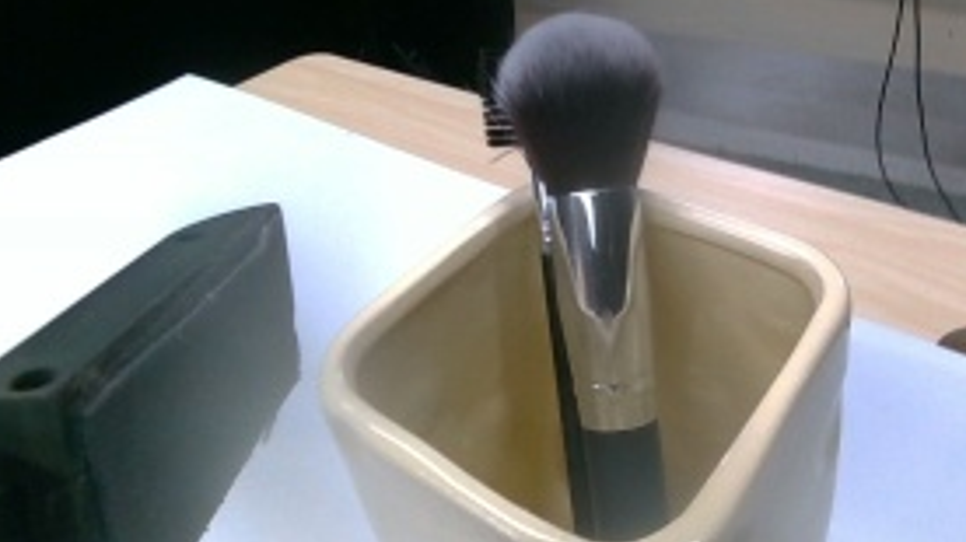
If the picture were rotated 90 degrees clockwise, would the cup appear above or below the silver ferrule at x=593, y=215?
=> Above
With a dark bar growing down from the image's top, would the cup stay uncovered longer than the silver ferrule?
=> Yes
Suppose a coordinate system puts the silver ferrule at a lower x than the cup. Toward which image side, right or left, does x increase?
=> Left
